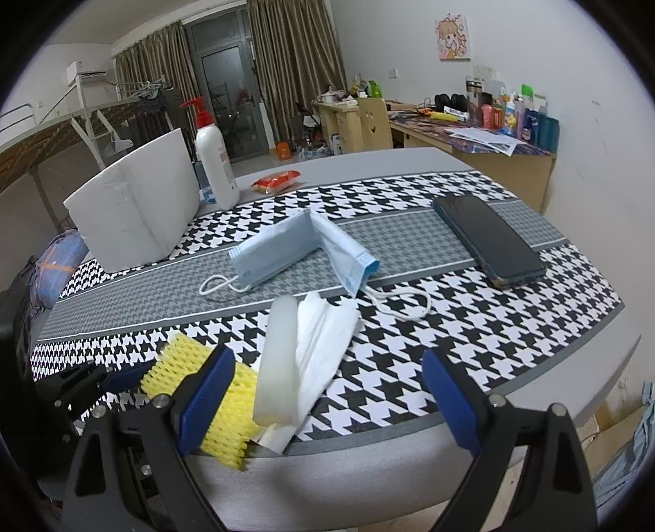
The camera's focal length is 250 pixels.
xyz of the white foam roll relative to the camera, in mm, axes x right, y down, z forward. (-32, 54, 157)
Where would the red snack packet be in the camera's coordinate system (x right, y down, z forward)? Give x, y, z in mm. (-79, -159, 381)
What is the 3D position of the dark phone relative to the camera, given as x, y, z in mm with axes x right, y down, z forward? (165, -38, 220)
